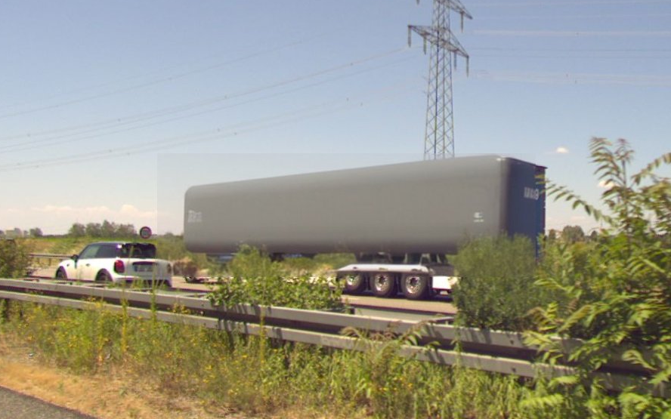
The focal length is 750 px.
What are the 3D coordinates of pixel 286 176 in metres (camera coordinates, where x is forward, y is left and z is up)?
(26.13, 1.58, 1.09)

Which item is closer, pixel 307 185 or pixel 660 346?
pixel 660 346

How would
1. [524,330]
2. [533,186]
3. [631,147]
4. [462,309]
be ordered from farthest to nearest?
[533,186], [524,330], [462,309], [631,147]

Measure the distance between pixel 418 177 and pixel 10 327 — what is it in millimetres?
12465

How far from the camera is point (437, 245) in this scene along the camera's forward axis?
21.3 meters

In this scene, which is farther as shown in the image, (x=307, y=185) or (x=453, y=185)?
(x=307, y=185)

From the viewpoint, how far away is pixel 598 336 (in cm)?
1209

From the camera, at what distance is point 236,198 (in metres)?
29.0

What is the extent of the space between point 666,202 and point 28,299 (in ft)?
31.3

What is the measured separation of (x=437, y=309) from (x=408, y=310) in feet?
1.45

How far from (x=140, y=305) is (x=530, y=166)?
42.1 feet

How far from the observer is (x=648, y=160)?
4451mm

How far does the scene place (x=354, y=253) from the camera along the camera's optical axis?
23.9 metres

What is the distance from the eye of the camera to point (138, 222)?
4720 cm

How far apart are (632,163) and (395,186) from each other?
18168mm

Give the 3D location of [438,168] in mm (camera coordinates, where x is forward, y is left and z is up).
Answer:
(21485, -2994, 1149)

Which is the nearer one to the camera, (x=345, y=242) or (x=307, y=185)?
(x=345, y=242)

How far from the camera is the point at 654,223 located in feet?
14.2

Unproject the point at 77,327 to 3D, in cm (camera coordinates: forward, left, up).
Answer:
(1177, 377, -171)

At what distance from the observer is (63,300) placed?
1075 centimetres

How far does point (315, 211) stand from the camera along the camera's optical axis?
25.4 meters

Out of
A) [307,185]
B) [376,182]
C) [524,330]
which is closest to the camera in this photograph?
[524,330]

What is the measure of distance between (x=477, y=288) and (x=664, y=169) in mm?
1668
